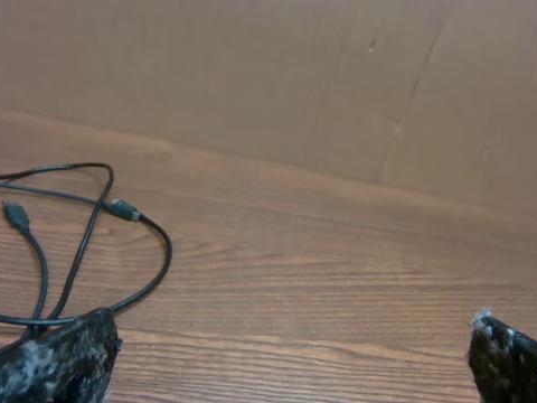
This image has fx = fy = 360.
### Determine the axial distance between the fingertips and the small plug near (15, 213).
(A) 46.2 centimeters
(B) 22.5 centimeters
B

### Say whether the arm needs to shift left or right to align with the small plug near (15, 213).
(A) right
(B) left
B

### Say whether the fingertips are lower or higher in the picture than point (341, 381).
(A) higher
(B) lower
A

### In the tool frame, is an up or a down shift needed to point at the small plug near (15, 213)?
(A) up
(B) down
B

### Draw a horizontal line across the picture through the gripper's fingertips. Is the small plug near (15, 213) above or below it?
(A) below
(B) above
B

